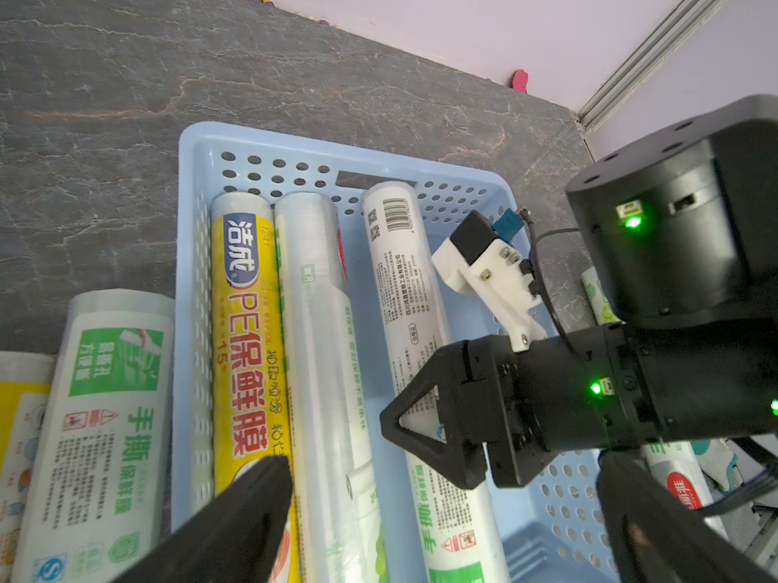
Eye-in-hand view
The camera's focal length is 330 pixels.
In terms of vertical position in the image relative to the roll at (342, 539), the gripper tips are further up.
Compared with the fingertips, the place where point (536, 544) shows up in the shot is lower.
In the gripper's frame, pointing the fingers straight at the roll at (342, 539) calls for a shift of 5.3 cm left and 11.3 cm down.
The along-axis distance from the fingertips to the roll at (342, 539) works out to 4.1 cm.
